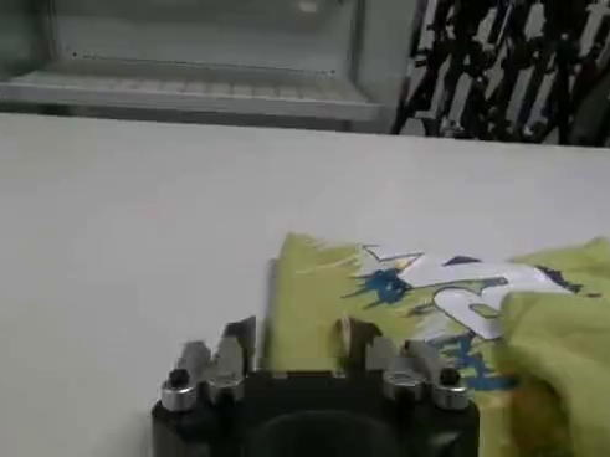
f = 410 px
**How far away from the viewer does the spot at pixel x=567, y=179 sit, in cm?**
The spot at pixel x=567, y=179 appears at a camera distance of 50.7 centimetres.

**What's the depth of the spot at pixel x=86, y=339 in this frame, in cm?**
The camera sees the spot at pixel x=86, y=339 at a depth of 20.8 centimetres.

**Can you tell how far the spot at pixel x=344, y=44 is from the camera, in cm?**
From the viewpoint of this photo, the spot at pixel x=344, y=44 is 131.0 centimetres away.

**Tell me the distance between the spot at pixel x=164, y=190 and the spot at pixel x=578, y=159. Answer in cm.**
The straight-line distance between the spot at pixel x=164, y=190 and the spot at pixel x=578, y=159 is 54.6 centimetres.

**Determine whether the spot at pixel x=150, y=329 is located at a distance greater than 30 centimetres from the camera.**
No.

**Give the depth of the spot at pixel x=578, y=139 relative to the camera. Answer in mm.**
The depth of the spot at pixel x=578, y=139 is 1426 millimetres.

